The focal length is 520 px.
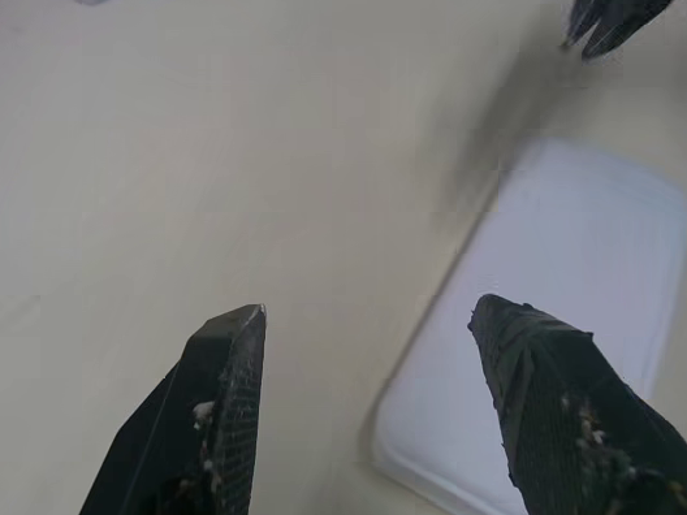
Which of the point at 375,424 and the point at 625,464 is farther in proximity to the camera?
the point at 375,424

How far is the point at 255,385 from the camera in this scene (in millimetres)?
92

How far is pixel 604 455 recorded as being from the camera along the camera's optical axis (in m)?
0.060

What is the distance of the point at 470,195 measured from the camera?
0.930 ft

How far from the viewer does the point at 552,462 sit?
71 mm

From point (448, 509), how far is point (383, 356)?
0.065 metres

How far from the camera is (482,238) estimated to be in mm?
262

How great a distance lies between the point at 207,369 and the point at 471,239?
0.209 meters

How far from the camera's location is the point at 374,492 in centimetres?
19.5

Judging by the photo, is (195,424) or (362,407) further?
(362,407)

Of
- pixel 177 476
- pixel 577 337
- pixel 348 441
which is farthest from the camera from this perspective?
pixel 348 441

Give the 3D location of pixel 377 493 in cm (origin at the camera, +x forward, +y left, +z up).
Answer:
(19.5, -1.3, -9.1)

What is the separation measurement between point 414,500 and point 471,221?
0.141 meters

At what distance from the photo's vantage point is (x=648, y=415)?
0.209 feet

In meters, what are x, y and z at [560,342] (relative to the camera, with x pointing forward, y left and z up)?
(0.077, -0.032, -0.013)

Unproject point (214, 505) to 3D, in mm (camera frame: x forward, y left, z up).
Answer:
(61, 16, -30)

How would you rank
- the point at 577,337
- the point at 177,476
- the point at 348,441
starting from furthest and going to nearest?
the point at 348,441
the point at 577,337
the point at 177,476

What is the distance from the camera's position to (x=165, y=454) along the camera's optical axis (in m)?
0.060

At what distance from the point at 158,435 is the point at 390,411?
16.1 centimetres

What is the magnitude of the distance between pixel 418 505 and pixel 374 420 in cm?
3.6

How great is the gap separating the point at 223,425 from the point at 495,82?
33.7cm

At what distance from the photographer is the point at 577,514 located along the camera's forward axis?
0.213ft

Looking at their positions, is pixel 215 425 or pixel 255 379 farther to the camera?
pixel 255 379
